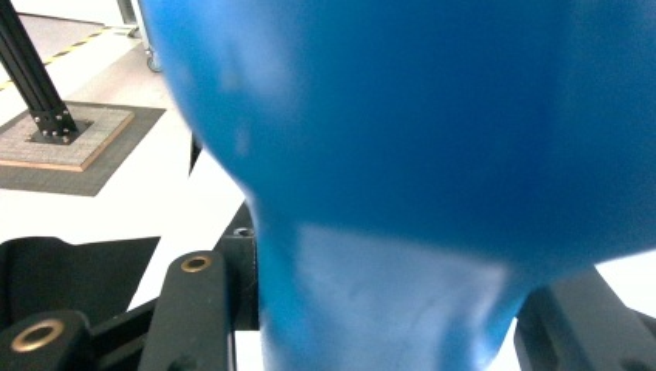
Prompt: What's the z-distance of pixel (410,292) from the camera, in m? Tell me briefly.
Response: From the lens, pixel (410,292) is about 0.063 m away.

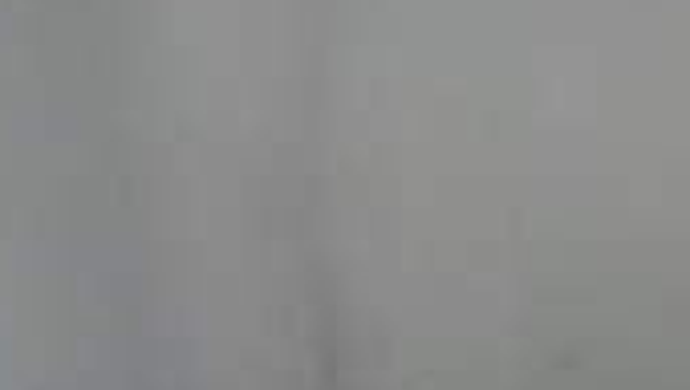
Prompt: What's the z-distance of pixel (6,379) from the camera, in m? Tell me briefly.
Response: From the lens, pixel (6,379) is about 0.261 m away.

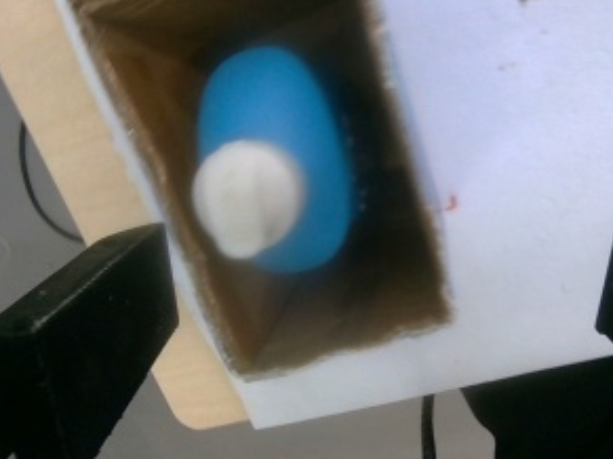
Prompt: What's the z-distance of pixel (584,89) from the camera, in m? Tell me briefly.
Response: From the lens, pixel (584,89) is about 0.275 m away.

